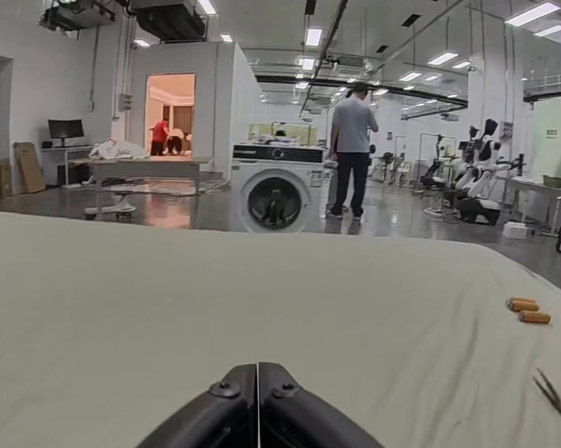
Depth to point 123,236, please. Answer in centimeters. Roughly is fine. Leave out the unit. 89
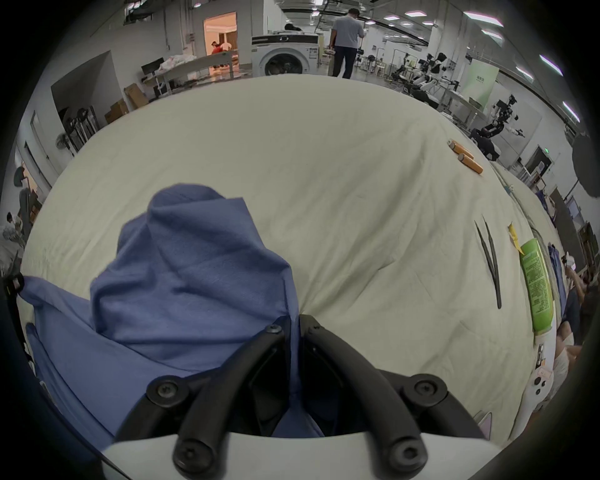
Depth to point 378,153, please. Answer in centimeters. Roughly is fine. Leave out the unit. 20
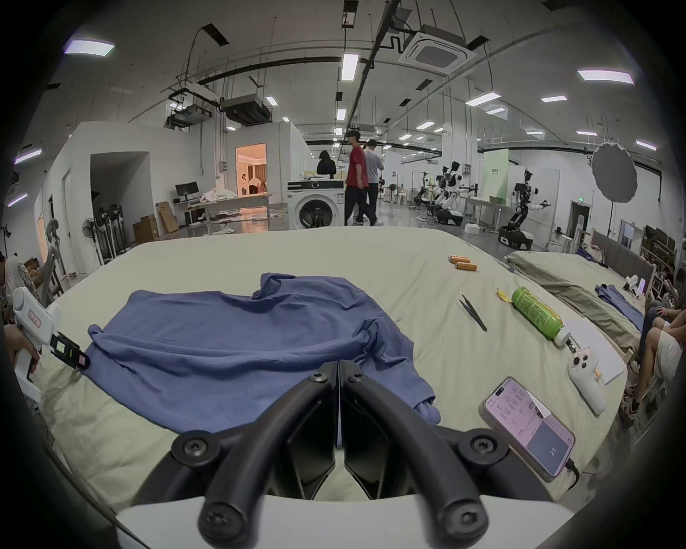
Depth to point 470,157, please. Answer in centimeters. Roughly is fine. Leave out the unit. 522
